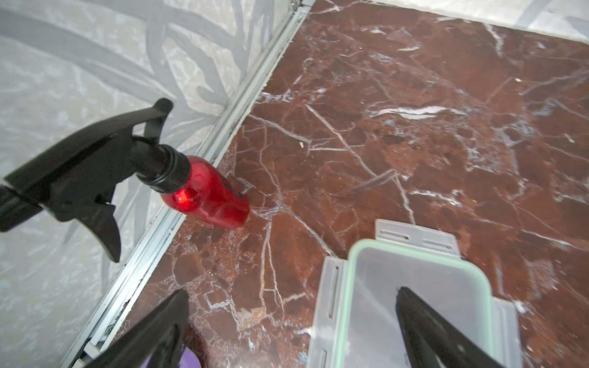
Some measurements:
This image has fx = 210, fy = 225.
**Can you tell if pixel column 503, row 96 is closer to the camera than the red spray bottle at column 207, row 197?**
No.

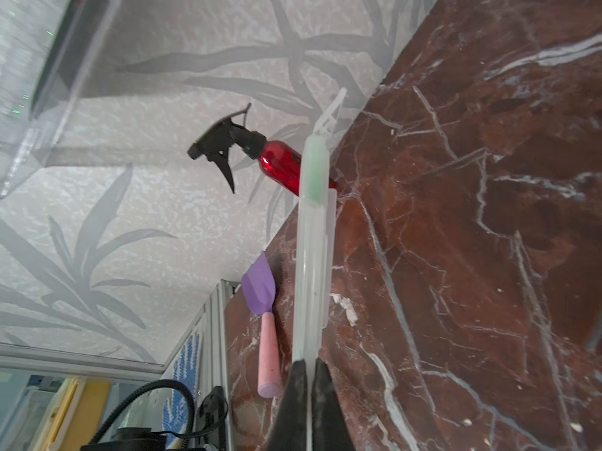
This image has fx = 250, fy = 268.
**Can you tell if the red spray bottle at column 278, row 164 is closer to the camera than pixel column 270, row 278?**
Yes.

